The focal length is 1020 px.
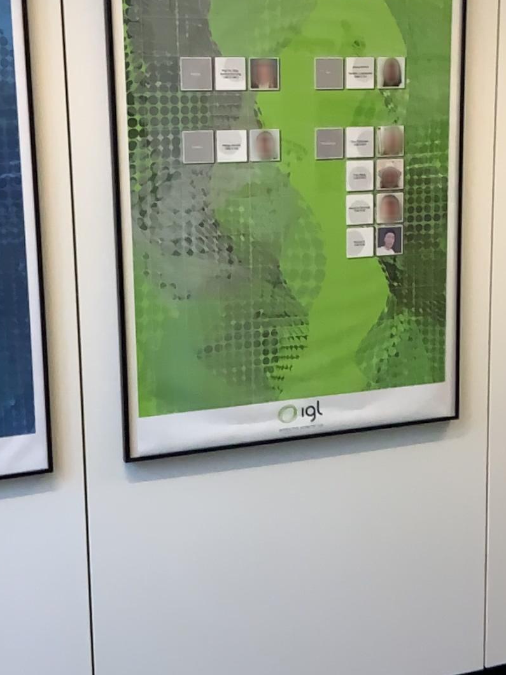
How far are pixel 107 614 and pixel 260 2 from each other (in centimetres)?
154

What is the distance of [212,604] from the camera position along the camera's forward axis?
2675 mm

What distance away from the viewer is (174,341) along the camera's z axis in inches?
97.2

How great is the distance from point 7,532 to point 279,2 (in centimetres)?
141

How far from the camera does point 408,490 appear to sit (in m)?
2.79

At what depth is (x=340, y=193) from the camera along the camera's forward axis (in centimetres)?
252

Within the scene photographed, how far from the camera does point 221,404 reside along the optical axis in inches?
100

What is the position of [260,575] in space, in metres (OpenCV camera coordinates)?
(0.02, 0.62, 2.70)

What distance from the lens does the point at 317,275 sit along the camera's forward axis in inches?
100

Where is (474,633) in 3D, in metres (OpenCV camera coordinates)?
(0.64, 0.85, 2.97)

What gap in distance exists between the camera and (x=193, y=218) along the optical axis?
7.91 feet

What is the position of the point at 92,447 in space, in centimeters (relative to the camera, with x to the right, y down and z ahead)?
(-38, 26, 247)

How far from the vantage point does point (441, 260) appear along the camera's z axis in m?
2.65

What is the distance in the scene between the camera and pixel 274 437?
2.61 m

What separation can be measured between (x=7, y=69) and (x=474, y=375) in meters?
1.46
